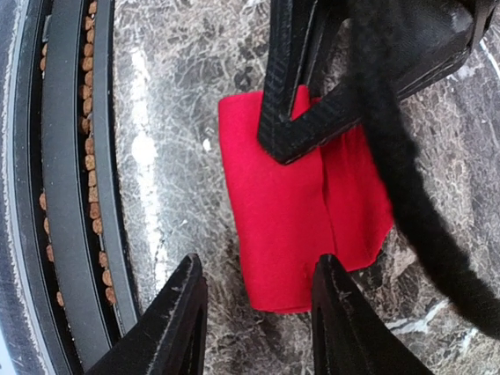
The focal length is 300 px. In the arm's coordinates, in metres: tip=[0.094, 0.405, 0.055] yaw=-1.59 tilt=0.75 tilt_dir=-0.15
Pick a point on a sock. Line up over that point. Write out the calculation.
Sock: at (292, 208)
Where the gripper would land: (253, 258)
Offset right in the image ~ 0.015 m
Offset up in the image ~ 0.017 m
Image right, in the arm's axes = (cos(yaw), sin(yaw)) = (cos(-1.59), sin(-1.59)) = (-0.019, -1.000)
Image up, in the arm's axes = (-sin(yaw), cos(yaw)) = (1.000, -0.019)
Move = offset right * image right + offset up * image up = 0.015 * (-0.019, -1.000) + 0.017 * (1.000, -0.019) = (0.017, -0.015) m
Goal = tip + move = (0.094, 0.405) + (0.017, -0.015) = (0.111, 0.390) m
Distance to move = sqrt(0.017**2 + (-0.015)**2) = 0.023 m
Already lined up (within 0.02 m)? 0.023 >= 0.02, so no
